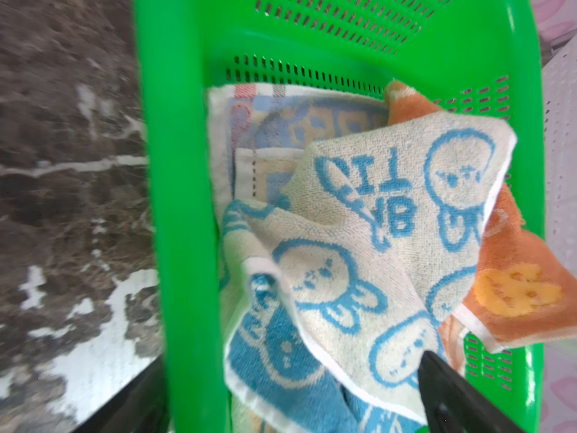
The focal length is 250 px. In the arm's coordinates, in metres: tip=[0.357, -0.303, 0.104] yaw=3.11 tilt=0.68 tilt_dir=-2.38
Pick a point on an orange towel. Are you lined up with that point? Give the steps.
Orange towel: pixel (520, 293)
Going straight down, the gripper lands at: (225, 299)
Offset right in the image ≈ 0.196 m
Offset up in the image ≈ -0.001 m
Image right, in the arm's axes = (cos(yaw), sin(yaw)) = (cos(3.11), sin(3.11)) = (-1.000, 0.032)
Image up, in the arm's axes = (-sin(yaw), cos(yaw)) = (-0.032, -1.000)
Move = offset right × image right + offset up × image up = 0.196 × (-1.000, 0.032) + (-0.001) × (-0.032, -1.000) = (-0.196, 0.007) m
Goal = tip + move = (0.357, -0.303) + (-0.196, 0.007) = (0.161, -0.296) m
Distance to move = √((-0.196)² + 0.007²) = 0.196 m
Lined up (within 0.02 m)? 0.196 ≥ 0.02, so no
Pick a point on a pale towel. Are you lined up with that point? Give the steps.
Pale towel: pixel (296, 120)
Going straight down, the gripper lands at: (225, 299)
Offset right in the image ≈ 0.040 m
Offset up in the image ≈ 0.116 m
Image right, in the arm's axes = (cos(yaw), sin(yaw)) = (cos(3.11), sin(3.11)) = (-1.000, 0.032)
Image up, in the arm's axes = (-sin(yaw), cos(yaw)) = (-0.032, -1.000)
Move = offset right × image right + offset up × image up = 0.040 × (-1.000, 0.032) + 0.116 × (-0.032, -1.000) = (-0.044, -0.115) m
Goal = tip + move = (0.357, -0.303) + (-0.044, -0.115) = (0.313, -0.418) m
Distance to move = √((-0.044)² + (-0.115)²) = 0.123 m
Lined up (within 0.02 m)? 0.123 ≥ 0.02, so no
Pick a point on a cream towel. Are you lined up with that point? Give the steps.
Cream towel: pixel (393, 215)
Going straight down, the gripper lands at: (225, 299)
Offset right in the image ≈ 0.074 m
Offset up in the image ≈ 0.054 m
Image right, in the arm's axes = (cos(yaw), sin(yaw)) = (cos(3.11), sin(3.11)) = (-1.000, 0.032)
Image up, in the arm's axes = (-sin(yaw), cos(yaw)) = (-0.032, -1.000)
Move = offset right × image right + offset up × image up = 0.074 × (-1.000, 0.032) + 0.054 × (-0.032, -1.000) = (-0.076, -0.052) m
Goal = tip + move = (0.357, -0.303) + (-0.076, -0.052) = (0.281, -0.355) m
Distance to move = √((-0.076)² + (-0.052)²) = 0.092 m
Lined up (within 0.02 m)? 0.092 ≥ 0.02, so no
